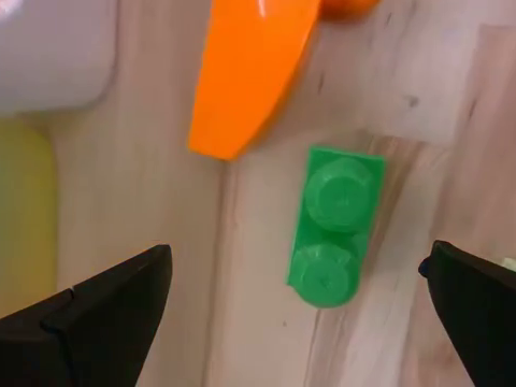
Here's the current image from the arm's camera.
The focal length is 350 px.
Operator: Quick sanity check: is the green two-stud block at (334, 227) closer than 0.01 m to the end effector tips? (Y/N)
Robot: N
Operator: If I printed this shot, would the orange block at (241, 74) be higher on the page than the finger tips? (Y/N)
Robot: Y
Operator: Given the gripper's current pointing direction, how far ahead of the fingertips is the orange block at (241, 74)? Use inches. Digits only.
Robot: 1.5
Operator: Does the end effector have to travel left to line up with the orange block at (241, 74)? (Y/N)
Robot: Y
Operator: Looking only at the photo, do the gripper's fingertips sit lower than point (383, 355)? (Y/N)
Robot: N
